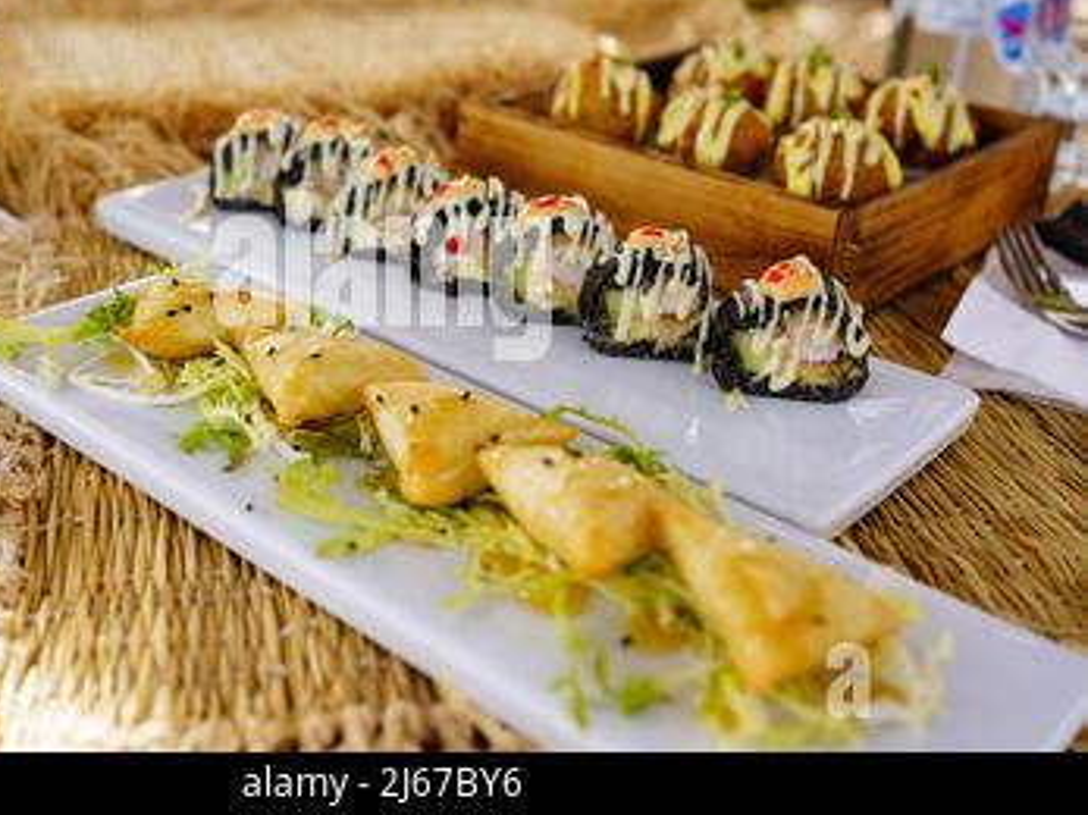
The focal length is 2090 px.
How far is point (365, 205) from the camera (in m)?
0.741
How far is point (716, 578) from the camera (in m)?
0.518
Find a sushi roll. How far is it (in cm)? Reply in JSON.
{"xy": [791, 336], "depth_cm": 63.9}
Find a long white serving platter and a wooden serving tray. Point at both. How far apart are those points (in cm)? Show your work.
Long white serving platter: at (559, 368), depth ≈ 66.8 cm
Wooden serving tray: at (766, 208), depth ≈ 72.7 cm
Gap in the image plane ≈ 9.4 cm
Depth gap = 72.7 − 66.8 = 5.9 cm
Total distance = √(gap in the image plane² + depth gap²) = √(9.4² + 5.9²) = 11.1 cm
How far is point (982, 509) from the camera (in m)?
0.615
